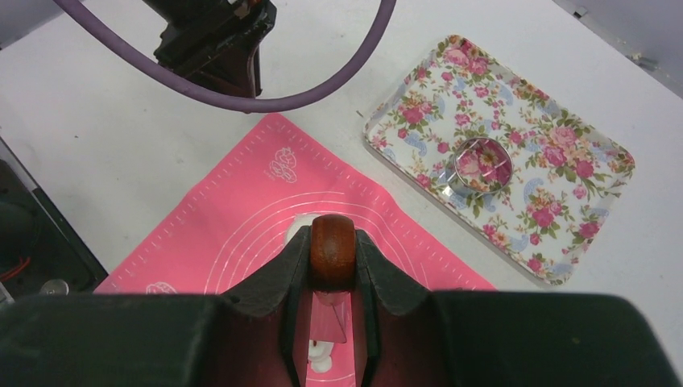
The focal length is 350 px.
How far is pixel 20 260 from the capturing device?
371 mm

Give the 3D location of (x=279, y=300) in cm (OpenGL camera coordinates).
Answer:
(-1.2, -2.2, -7.2)

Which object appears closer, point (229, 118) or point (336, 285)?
point (336, 285)

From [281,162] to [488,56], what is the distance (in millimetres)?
314

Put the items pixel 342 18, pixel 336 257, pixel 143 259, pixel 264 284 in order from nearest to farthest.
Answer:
pixel 264 284 → pixel 336 257 → pixel 143 259 → pixel 342 18

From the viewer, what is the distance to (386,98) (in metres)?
0.463

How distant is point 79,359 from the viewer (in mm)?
29

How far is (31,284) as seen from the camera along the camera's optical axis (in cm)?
36.9

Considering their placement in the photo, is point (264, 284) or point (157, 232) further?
point (157, 232)

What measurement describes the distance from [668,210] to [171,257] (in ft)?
1.991

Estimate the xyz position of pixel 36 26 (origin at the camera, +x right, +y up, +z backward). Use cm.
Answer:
(-41.9, 23.1, -47.9)

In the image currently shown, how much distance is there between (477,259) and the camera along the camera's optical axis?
1.332 ft

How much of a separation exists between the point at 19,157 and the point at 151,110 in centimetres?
16.2

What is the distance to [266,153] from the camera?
0.432m

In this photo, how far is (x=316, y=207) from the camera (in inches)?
16.32

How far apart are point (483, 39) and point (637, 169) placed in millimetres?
266

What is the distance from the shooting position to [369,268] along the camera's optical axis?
0.314 feet

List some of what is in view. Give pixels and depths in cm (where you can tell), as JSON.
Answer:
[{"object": "floral tray", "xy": [556, 226], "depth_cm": 41.9}, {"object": "ring cutter", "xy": [483, 165]}]
